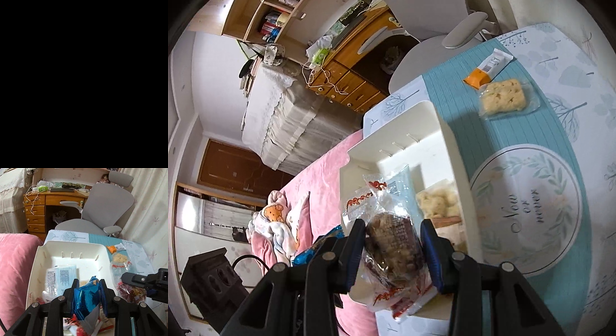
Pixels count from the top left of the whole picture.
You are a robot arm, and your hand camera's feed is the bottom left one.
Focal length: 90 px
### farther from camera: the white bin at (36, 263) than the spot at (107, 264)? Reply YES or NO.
NO

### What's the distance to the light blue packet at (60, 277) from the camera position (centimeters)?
around 27.3 cm

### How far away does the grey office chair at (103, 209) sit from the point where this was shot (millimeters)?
around 779 mm

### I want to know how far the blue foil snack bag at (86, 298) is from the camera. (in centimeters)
around 7.7 cm

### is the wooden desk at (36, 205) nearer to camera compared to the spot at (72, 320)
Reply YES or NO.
NO

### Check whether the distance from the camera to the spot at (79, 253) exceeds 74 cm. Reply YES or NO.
NO

